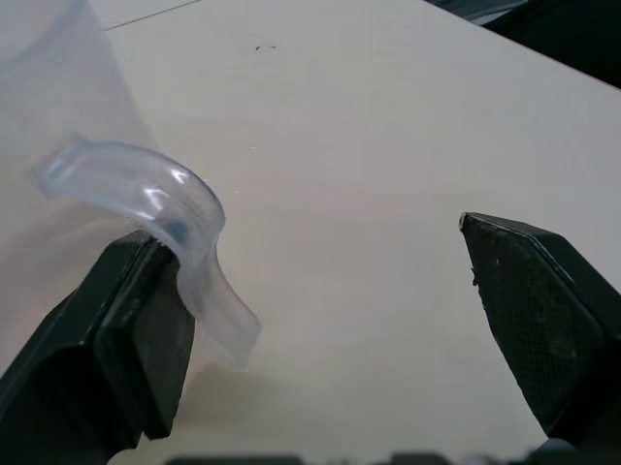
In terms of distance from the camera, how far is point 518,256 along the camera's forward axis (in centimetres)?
7.4

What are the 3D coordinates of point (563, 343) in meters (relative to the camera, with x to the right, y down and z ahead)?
(0.042, 0.019, 0.062)

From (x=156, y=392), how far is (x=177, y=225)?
0.101 feet

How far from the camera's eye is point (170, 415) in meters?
0.070

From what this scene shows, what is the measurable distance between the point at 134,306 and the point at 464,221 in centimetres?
8.2

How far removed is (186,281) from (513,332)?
67 millimetres

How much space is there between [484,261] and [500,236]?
0.033 feet

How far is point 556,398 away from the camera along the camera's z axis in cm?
6.4

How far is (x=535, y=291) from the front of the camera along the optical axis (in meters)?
0.069

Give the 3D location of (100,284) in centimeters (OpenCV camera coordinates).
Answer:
(-3.5, 0.9, 6.2)

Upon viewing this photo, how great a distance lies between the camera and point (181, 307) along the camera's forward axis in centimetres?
7.4

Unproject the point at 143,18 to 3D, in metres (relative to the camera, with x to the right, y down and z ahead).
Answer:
(-0.154, -0.192, 0.343)

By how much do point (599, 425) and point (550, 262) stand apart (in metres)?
0.026

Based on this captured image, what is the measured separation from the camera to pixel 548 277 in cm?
6.5

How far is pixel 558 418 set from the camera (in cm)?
6.4

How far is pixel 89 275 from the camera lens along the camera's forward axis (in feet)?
0.210

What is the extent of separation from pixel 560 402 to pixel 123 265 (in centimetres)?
7.8

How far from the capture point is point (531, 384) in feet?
0.233
